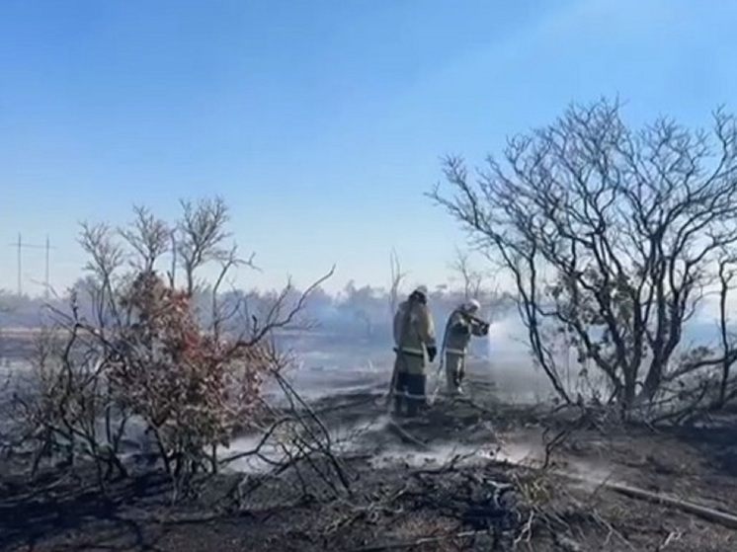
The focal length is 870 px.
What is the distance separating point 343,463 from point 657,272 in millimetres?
5948

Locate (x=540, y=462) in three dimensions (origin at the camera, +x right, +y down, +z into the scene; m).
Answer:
(1.41, 1.53, 7.12)

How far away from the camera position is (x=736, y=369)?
12047 mm

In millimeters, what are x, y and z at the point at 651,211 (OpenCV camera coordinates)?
(3756, -852, 11531)

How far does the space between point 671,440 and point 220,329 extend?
18.1ft

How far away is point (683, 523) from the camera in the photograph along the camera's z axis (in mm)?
6477

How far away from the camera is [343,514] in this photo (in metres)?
6.32

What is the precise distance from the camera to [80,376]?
7.30 metres

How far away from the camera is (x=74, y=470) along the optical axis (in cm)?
793

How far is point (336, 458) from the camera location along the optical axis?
23.5 feet

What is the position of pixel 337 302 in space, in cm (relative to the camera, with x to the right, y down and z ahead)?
(-173, 148, 4822)

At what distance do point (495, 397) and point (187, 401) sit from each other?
8.52 m

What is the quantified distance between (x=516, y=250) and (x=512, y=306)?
5.43 feet

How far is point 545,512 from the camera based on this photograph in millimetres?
6148

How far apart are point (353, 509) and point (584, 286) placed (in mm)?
6728

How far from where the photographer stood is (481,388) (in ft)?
52.4

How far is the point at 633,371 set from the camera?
12.0m

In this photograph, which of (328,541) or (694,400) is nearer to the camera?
(328,541)

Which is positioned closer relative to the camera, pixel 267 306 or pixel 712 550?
pixel 712 550

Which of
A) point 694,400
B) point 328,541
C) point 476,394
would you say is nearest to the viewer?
point 328,541

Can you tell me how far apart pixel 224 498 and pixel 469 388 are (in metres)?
8.85

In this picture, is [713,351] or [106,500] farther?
[713,351]

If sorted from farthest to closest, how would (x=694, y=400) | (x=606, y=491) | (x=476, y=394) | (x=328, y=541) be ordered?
(x=476, y=394), (x=694, y=400), (x=606, y=491), (x=328, y=541)
